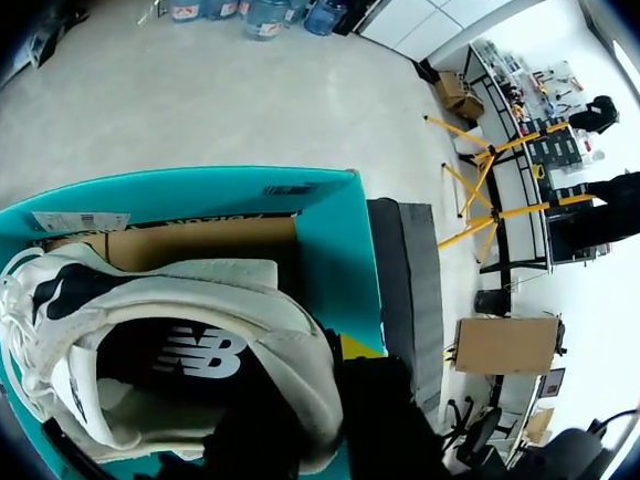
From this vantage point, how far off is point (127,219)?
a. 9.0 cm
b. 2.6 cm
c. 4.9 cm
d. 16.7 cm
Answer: d
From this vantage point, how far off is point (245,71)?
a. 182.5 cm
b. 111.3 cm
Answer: b
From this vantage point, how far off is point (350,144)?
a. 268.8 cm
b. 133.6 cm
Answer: b
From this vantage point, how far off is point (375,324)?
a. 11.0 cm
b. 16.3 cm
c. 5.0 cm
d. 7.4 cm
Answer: b
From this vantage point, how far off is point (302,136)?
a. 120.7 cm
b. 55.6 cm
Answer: a
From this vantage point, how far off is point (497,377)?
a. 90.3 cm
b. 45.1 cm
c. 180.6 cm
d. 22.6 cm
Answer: c
